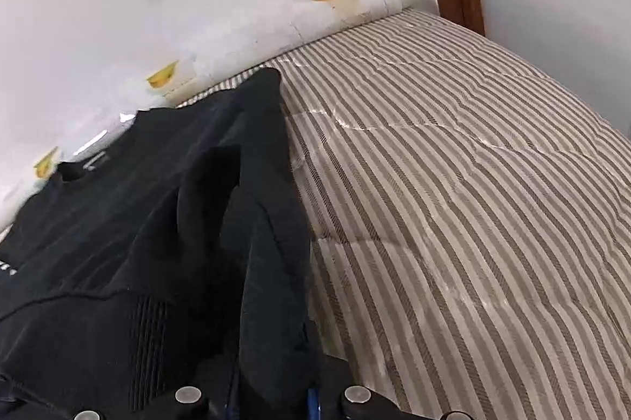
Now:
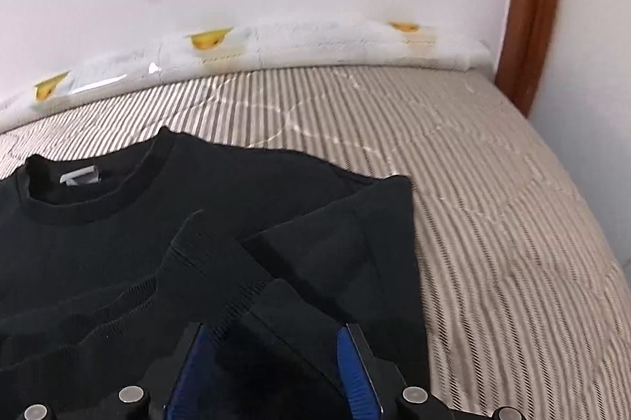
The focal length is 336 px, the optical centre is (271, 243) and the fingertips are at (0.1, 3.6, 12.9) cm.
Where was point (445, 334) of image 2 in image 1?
[411, 243]
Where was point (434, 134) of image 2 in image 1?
[376, 75]
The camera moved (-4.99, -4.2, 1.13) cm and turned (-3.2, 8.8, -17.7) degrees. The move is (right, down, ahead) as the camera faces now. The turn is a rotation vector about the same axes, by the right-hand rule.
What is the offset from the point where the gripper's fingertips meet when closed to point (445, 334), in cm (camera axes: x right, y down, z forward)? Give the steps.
Match in image 1: (411, 243)
Lens distortion: too large to triangulate
Depth ≈ 16.7 cm
Right of the camera ≈ 9.8 cm
Down from the camera ≈ 5.2 cm
Offset = (right, down, depth) - fingertips = (9.8, 5.2, 16.7) - (0.1, 3.6, 12.9) = (9.7, 1.6, 3.8) cm
If I closed now, would that point be between the fingertips? no
